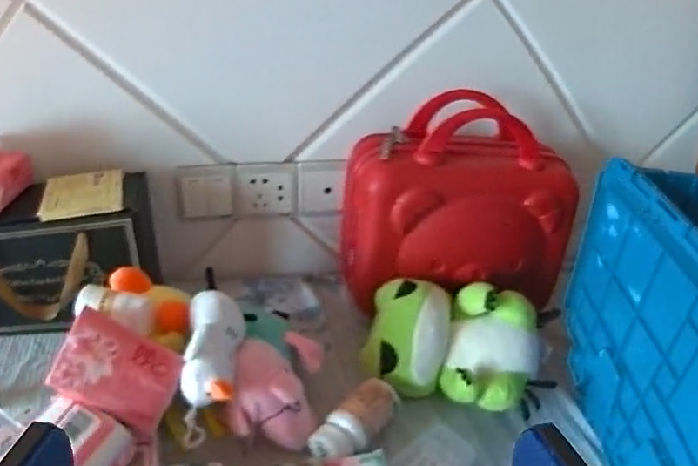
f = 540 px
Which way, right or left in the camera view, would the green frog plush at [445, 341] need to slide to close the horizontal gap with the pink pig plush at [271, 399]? Left
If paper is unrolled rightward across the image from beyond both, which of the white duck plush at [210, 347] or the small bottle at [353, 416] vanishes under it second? The small bottle
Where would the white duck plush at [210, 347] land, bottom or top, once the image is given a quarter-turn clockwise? Top
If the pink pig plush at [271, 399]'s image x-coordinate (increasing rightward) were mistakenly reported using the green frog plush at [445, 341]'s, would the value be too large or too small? Too large
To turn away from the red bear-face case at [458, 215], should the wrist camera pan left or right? Left
